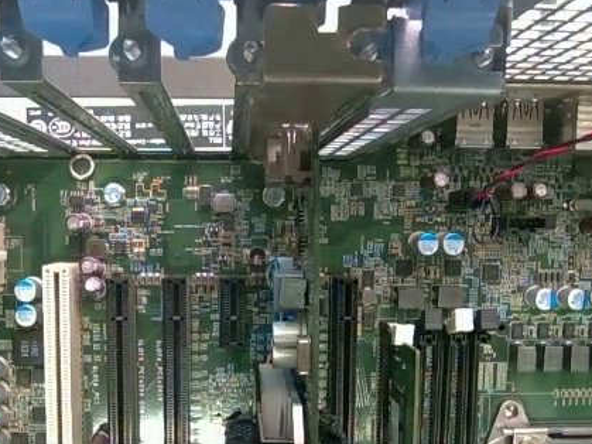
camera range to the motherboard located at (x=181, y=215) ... 20 centimetres
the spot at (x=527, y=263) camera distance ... 22 centimetres
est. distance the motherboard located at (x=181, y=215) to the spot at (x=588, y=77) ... 14 centimetres
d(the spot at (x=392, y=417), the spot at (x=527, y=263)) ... 8 centimetres
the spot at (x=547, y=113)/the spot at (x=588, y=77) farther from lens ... the spot at (x=547, y=113)
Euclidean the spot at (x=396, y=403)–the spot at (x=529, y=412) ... 6 centimetres
